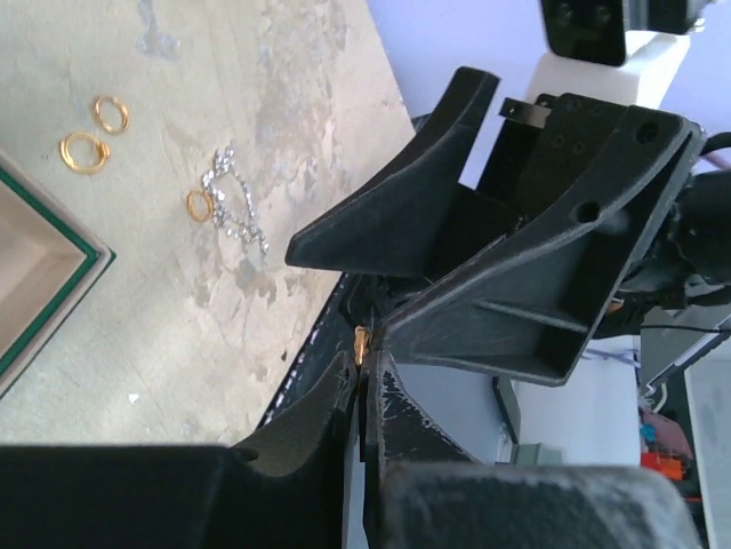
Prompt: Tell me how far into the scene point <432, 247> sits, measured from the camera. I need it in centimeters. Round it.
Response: 24

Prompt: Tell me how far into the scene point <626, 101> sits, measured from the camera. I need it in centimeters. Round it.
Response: 19

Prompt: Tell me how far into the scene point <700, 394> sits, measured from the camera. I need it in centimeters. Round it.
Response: 265

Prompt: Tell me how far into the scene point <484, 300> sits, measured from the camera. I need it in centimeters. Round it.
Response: 16

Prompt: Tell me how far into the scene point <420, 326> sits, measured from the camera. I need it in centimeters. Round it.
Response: 15

